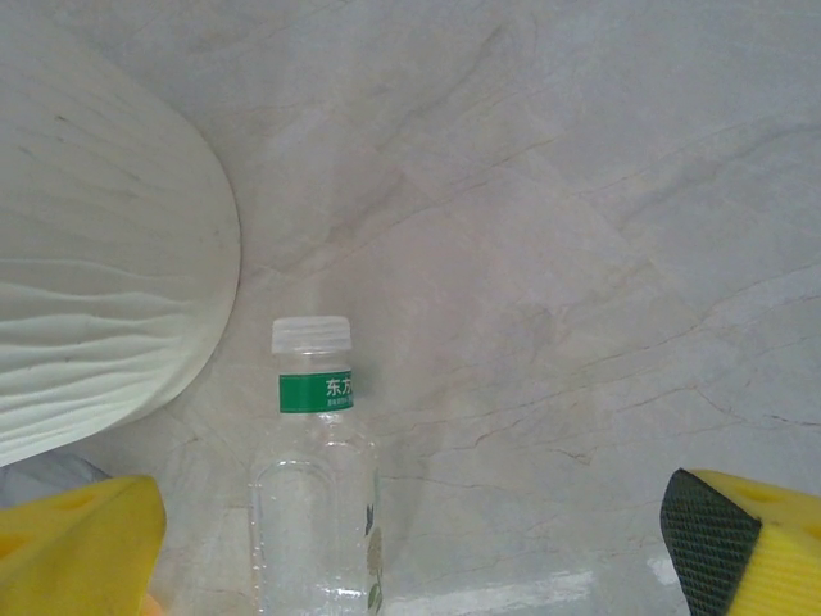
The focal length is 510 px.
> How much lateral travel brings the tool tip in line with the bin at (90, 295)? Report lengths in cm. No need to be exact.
Left 12 centimetres.
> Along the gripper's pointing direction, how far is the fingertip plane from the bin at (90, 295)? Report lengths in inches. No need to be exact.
4 inches.
